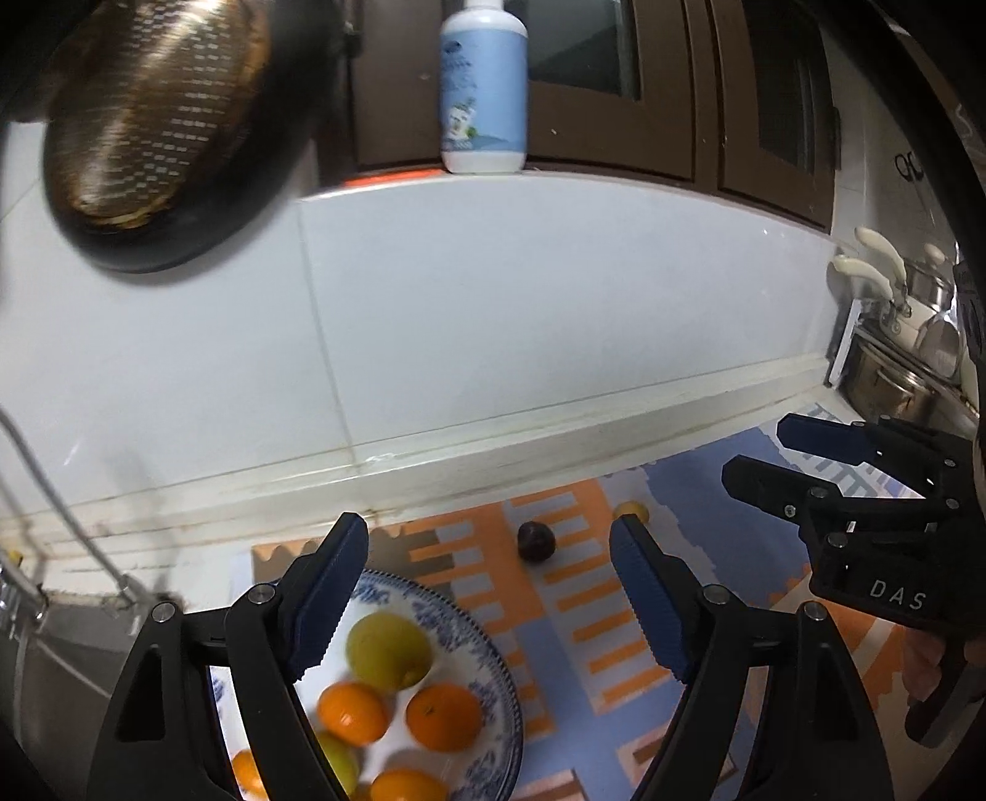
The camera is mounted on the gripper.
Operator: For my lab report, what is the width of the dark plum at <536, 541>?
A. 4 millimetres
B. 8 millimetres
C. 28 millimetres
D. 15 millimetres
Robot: C.
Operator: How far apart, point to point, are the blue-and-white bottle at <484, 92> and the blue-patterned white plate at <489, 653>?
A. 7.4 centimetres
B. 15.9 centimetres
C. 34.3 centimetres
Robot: C.
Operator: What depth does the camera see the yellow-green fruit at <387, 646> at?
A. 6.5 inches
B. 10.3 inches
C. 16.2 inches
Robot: A.
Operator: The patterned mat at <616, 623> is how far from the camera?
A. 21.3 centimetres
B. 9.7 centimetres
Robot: A.
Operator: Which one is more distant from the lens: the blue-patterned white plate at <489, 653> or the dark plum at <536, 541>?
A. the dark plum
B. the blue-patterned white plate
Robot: A.
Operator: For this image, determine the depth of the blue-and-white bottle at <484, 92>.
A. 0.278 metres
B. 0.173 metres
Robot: B.
